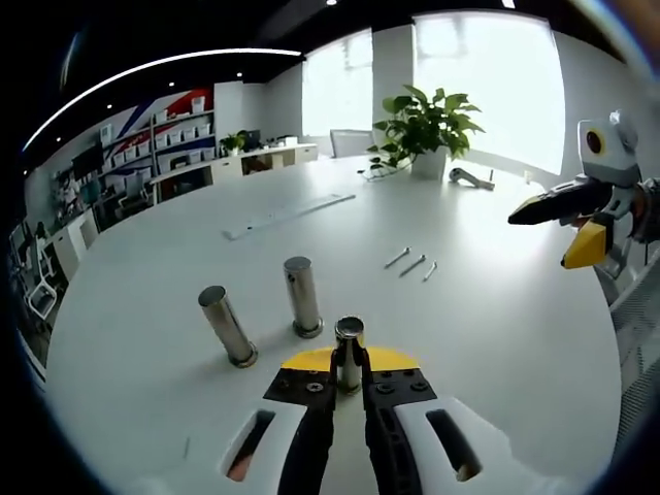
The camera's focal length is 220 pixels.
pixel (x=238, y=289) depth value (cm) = 21.6
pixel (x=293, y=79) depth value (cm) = 352.2
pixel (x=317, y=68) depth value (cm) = 300.8
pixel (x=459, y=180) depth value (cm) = 74.4
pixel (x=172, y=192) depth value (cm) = 342.1
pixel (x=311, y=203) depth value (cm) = 45.4
